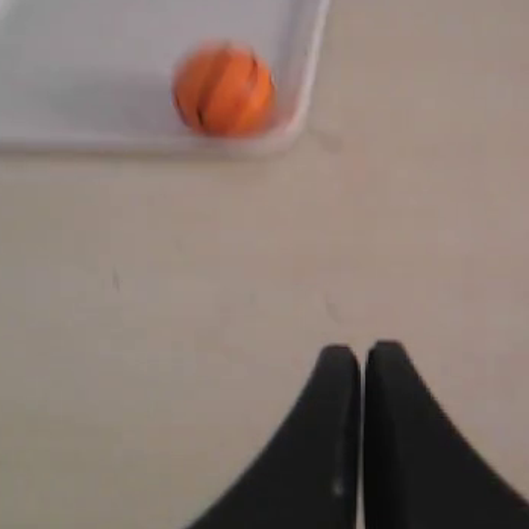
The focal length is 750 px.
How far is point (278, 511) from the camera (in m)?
0.072
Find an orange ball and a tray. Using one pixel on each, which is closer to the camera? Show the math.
Orange ball: pixel (225, 90), depth ≈ 43.2 cm
Tray: pixel (49, 55), depth ≈ 56.9 cm
Depths: 43.2 < 56.9
Answer: orange ball
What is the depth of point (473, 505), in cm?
7.4
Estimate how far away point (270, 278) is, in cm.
41.5
